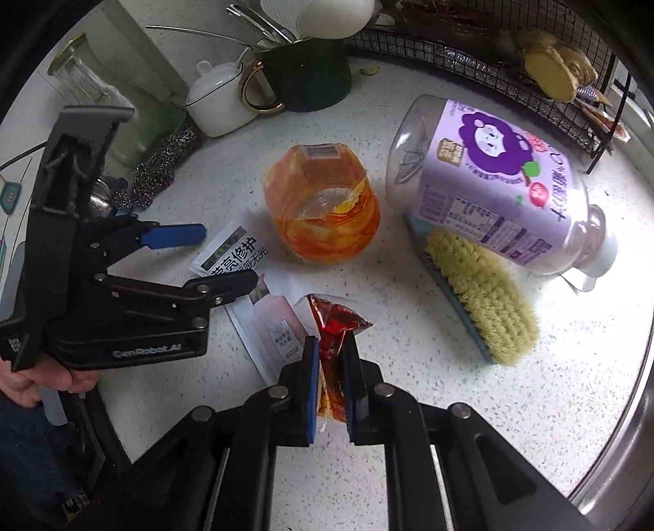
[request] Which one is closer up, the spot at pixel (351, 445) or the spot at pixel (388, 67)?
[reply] The spot at pixel (351, 445)
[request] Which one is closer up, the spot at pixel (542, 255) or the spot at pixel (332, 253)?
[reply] The spot at pixel (542, 255)
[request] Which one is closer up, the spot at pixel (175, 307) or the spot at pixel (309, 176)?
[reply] The spot at pixel (175, 307)
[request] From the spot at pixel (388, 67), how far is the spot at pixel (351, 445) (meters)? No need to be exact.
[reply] 0.38 m
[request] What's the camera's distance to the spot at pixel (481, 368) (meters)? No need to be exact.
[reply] 0.12 m
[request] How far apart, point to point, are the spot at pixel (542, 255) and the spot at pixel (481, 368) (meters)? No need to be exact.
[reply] 0.07 m
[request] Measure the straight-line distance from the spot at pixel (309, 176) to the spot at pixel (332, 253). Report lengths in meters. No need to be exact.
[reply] 0.05 m
